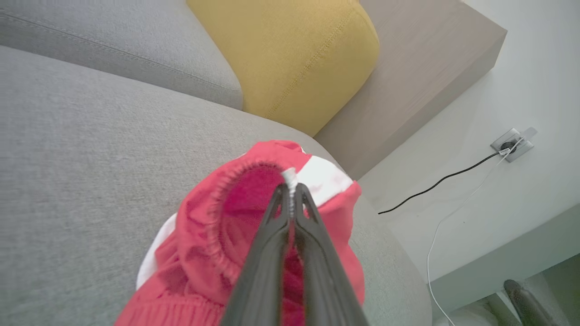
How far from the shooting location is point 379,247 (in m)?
0.392

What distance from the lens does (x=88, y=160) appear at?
0.143 meters

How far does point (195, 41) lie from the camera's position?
1.782 feet

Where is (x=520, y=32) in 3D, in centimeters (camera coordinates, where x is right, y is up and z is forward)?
(69.3, 42.2, 61.8)

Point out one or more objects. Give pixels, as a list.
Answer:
- power cord [435, 185]
- garment [204, 235]

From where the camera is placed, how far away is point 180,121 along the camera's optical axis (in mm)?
245

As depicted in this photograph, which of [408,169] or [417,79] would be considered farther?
[408,169]

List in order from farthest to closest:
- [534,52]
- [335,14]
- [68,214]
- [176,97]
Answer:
[534,52], [335,14], [176,97], [68,214]

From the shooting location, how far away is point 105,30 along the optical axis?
328mm

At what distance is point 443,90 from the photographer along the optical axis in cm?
62.8

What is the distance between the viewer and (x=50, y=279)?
95mm

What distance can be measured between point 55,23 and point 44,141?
0.928ft

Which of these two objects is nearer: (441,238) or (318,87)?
(318,87)

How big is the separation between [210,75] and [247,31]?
0.194 metres

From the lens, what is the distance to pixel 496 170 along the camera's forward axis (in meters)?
0.649

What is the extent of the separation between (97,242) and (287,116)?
0.606 meters

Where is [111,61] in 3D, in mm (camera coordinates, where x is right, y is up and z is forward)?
(-283, 177, 339)

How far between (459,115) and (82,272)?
912 millimetres
